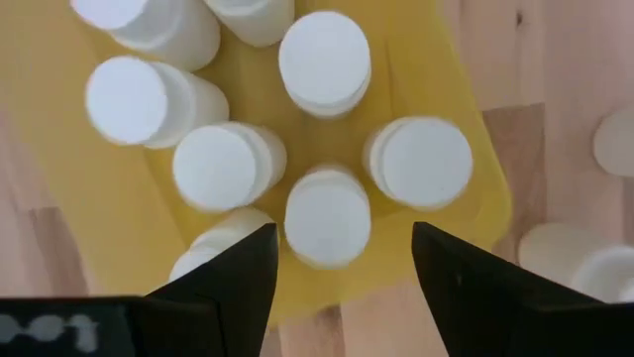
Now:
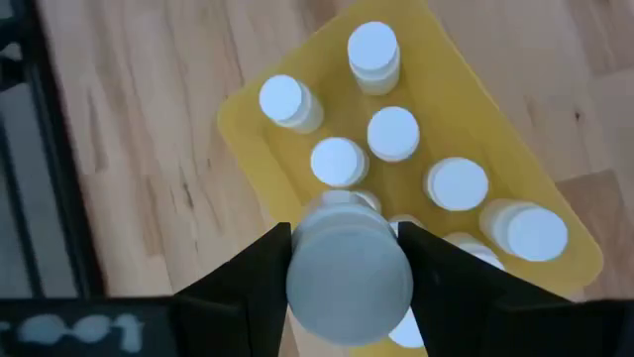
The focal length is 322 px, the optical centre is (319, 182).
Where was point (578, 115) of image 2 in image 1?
[520, 19]
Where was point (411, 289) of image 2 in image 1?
on the gripper
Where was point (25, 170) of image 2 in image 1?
out of view
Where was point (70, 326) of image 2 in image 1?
on the gripper
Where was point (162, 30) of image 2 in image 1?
out of view
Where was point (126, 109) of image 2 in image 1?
out of view
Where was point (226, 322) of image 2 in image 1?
on the gripper
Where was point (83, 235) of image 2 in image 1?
out of view
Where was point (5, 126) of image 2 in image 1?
out of view
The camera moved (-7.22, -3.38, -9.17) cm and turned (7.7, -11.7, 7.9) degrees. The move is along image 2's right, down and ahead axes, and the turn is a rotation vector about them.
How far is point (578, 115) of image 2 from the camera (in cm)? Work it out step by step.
Same point in image 1: (520, 19)
Lens distortion: small
Without the rotation = (520, 19) rotated by (-7.7, 11.7, -7.9) degrees = (582, 18)
Shift in y = 18 - 115 = -97 px
Pixels from centre = 18 - 182 = -164 px
Depth = (focal length * move down - pixels from centre * move ahead) / shift = (322 * (-3.38) - (-164) * (-9.17)) / (-97) = (-1088.36 - 1503.88) / (-97) = -2592.24 / (-97) = 26.7 cm
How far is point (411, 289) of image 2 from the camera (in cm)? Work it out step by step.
Same point in image 1: it moves with the camera, so can't triangulate
Estimated depth ≈ 8.8 cm
